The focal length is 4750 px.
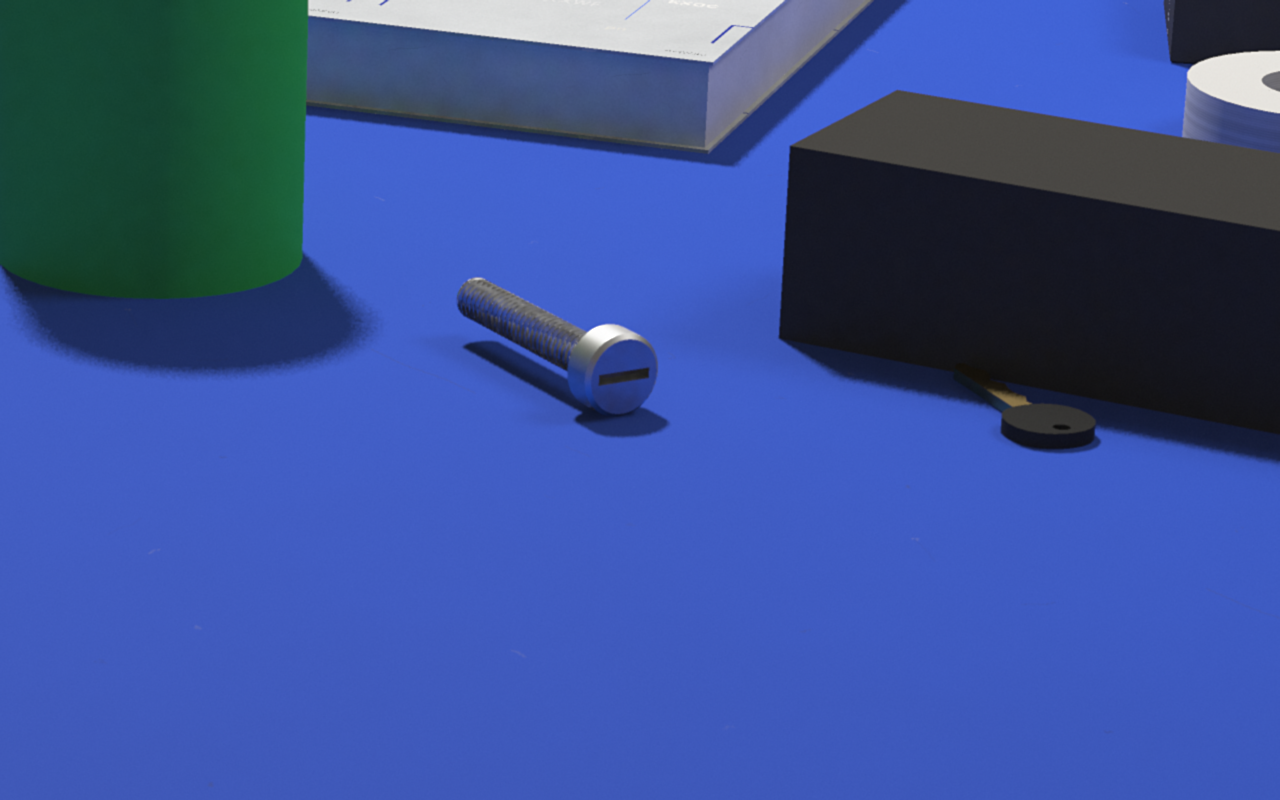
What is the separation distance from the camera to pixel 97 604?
91.3 cm

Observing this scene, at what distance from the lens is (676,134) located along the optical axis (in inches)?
49.07

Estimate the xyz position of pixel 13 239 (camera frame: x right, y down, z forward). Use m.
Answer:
(-0.147, -0.038, 1.112)

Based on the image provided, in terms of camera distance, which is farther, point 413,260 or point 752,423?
point 413,260

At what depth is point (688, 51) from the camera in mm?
1245

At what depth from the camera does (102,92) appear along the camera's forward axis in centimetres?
108.6

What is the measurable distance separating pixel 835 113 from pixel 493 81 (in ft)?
0.320

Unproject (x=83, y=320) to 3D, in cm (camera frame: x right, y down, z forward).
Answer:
(-12.7, -1.8, 108.3)

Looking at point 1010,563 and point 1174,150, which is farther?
point 1174,150

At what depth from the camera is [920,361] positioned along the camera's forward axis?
1079mm

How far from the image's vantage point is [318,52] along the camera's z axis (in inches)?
49.91

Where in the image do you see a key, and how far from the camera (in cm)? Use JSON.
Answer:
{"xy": [1029, 416], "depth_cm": 103.7}

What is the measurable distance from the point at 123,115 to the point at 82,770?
0.929ft

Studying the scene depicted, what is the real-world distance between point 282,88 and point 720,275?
0.116 meters

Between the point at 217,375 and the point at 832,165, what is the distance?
14.7 centimetres

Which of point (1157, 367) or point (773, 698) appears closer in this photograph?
point (773, 698)

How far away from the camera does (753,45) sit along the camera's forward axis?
50.49 inches

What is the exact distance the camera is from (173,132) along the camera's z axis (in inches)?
42.88
